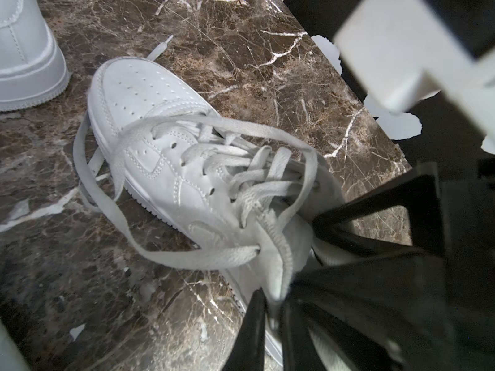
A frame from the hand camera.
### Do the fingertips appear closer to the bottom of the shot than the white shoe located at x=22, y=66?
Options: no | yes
yes

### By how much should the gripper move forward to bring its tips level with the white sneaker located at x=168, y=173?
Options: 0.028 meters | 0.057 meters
0.057 meters

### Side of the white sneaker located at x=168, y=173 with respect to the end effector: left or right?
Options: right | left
left

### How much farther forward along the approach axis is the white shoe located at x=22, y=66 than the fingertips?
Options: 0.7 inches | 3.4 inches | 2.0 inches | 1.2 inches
3.4 inches

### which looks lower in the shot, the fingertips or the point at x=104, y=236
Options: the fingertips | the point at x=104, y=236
the fingertips

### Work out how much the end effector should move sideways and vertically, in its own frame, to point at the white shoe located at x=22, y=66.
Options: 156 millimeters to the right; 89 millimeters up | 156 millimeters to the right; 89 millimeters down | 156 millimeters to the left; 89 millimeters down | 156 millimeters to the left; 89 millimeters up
156 millimeters to the left; 89 millimeters up

